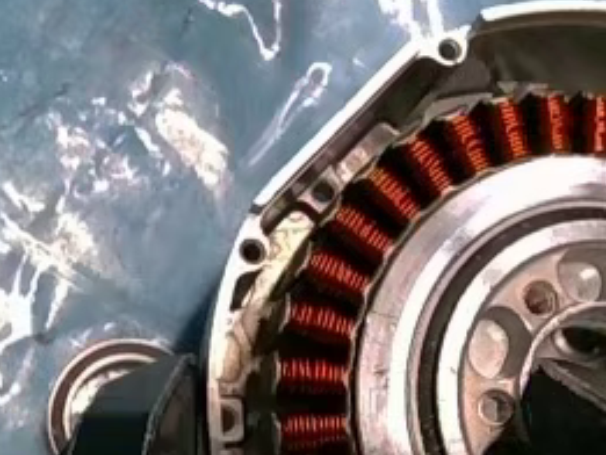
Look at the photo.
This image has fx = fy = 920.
[INFO] camera range to the point at (286,100) (cm): 13.5
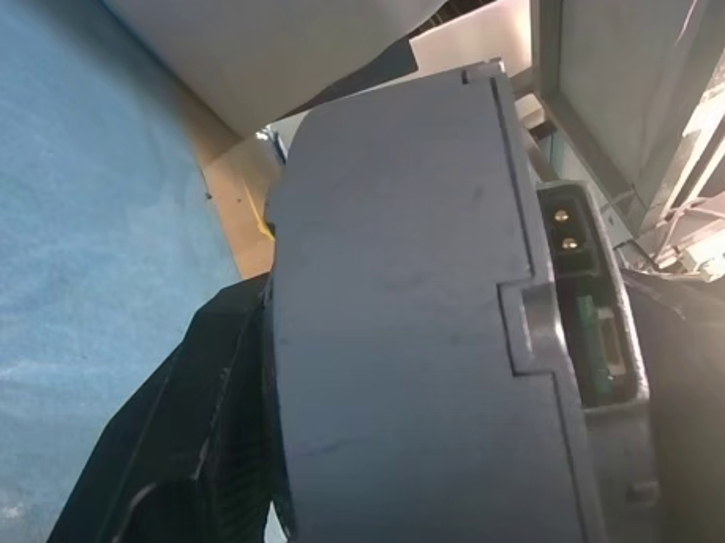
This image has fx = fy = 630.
[INFO] camera range to the point at (561,455) (cm): 6.1
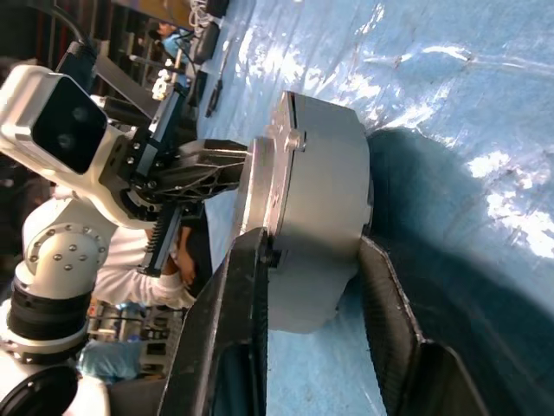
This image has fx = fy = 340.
[INFO] camera range to the point at (398,73) (cm): 12.9
